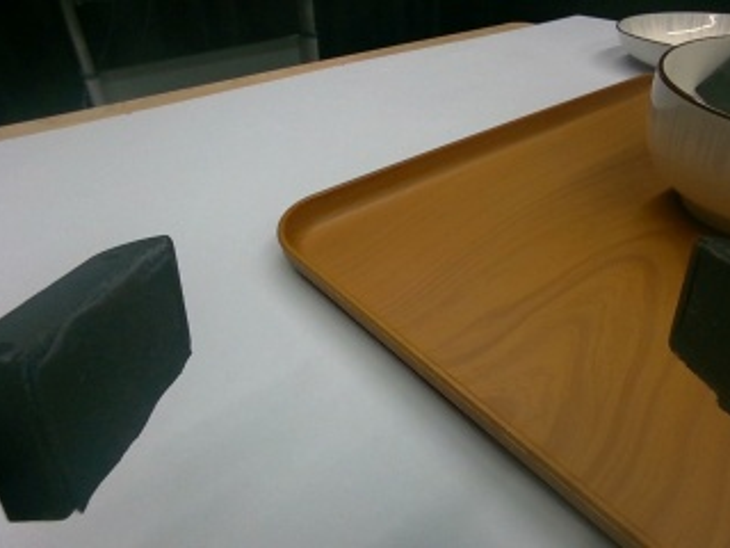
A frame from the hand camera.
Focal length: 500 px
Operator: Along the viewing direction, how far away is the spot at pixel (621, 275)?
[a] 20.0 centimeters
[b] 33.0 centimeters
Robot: a
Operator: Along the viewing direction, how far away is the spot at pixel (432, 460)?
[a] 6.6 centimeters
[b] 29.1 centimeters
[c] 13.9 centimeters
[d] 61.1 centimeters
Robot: c
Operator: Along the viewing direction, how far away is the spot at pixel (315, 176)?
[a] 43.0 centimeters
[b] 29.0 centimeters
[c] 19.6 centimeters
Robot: b
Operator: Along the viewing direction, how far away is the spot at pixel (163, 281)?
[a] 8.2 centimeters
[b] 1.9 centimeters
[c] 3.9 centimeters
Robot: a
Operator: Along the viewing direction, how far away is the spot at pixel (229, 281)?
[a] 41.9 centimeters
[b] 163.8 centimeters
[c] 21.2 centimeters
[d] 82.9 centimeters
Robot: c
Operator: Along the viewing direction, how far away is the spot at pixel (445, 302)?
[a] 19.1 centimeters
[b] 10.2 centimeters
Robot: a
